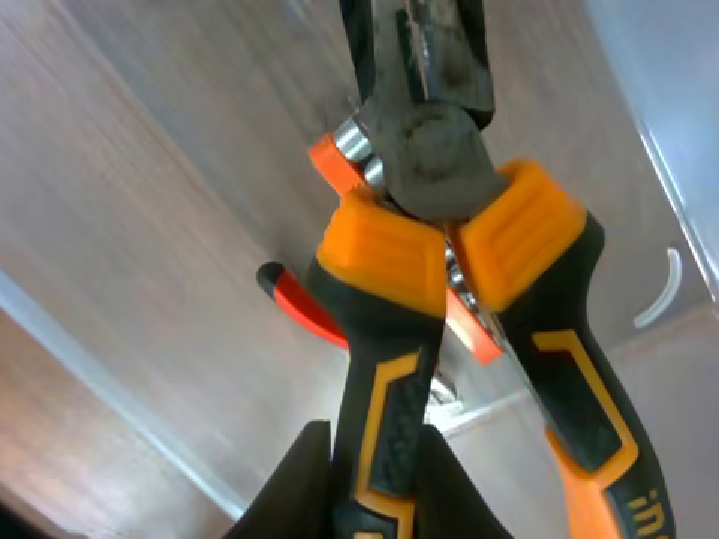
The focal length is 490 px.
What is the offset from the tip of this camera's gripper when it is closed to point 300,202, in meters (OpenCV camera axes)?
(-0.027, -0.063, 0.115)

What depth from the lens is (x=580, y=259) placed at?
7.0 centimetres

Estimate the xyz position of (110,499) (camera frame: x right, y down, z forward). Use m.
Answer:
(-0.158, 0.146, 0.309)

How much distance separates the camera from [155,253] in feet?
0.747

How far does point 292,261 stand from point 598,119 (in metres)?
0.139

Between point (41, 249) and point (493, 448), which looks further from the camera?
point (493, 448)

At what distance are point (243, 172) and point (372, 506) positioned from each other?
0.536 feet

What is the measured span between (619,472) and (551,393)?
0.056ft

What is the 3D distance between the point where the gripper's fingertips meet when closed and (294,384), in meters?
0.164

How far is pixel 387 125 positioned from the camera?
0.238 ft

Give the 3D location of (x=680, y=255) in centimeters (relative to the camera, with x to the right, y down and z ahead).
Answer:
(13.7, -0.6, 20.4)

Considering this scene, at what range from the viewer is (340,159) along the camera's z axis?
184 millimetres

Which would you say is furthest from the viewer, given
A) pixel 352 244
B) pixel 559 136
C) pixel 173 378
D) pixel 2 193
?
pixel 173 378

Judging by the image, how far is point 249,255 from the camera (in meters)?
0.223

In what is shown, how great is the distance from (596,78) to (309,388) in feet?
0.627

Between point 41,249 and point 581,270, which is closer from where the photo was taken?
point 581,270

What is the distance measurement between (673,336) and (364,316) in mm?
211

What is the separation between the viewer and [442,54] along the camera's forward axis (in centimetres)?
7.3

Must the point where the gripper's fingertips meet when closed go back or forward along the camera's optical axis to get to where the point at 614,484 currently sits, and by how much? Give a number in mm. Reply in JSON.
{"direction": "back", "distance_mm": 20}

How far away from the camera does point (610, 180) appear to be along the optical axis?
19.3 cm

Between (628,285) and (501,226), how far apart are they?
0.174 m

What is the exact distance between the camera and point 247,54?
0.610 feet

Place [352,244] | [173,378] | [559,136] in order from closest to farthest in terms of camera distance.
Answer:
[352,244], [559,136], [173,378]

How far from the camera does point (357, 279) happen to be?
6.8cm

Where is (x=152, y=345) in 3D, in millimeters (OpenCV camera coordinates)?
(-107, 39, 251)

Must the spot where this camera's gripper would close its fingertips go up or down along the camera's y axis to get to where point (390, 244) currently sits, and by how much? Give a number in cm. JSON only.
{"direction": "up", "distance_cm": 3.8}

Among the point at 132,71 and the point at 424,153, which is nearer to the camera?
the point at 424,153
